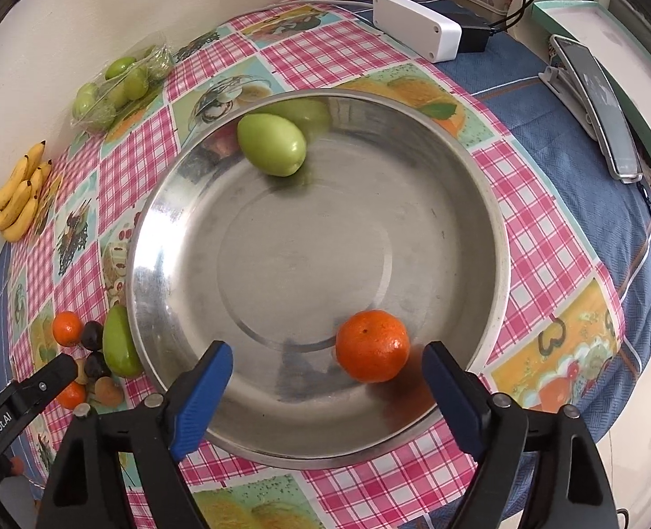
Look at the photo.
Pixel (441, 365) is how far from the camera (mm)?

90 mm

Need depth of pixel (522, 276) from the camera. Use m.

0.140 m

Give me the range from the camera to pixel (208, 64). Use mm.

255 mm

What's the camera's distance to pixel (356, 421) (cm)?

12.5 cm

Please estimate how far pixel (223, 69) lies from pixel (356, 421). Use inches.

14.1 in

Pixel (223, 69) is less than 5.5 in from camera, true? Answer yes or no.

No

